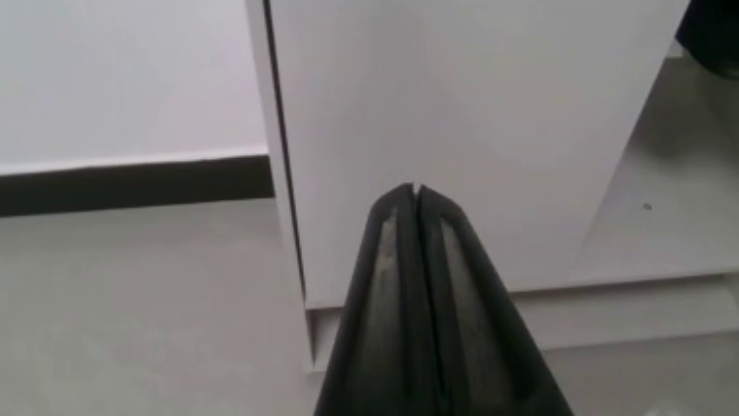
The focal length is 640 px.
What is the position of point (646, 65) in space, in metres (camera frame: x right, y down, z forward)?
(0.180, -0.093, 0.416)

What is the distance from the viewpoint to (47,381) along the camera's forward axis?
687 millimetres

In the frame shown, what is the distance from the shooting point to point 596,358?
72.8 centimetres

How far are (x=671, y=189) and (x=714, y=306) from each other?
0.569 ft

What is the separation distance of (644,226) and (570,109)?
28.5 cm

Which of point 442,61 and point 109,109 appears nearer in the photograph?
point 442,61

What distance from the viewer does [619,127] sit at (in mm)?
456

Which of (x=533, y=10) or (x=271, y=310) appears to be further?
(x=271, y=310)

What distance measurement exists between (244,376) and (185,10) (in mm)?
398

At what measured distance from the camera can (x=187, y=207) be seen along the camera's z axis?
827mm

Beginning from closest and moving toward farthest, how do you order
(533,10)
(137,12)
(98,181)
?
(533,10)
(137,12)
(98,181)

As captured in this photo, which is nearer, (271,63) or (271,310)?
(271,63)

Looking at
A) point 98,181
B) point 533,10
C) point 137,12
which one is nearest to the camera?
point 533,10

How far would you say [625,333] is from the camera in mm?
728

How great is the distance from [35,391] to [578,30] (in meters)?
0.66

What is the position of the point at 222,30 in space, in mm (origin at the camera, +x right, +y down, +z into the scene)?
(-158, -188, 674)

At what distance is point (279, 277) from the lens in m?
0.77

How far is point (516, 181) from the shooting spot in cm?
48.7

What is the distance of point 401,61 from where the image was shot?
393 mm

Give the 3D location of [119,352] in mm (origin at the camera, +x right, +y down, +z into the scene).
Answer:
(-289, 167, 710)

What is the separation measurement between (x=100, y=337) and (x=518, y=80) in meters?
0.56

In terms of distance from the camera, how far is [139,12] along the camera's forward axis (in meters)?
0.65

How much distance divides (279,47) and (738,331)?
0.67m
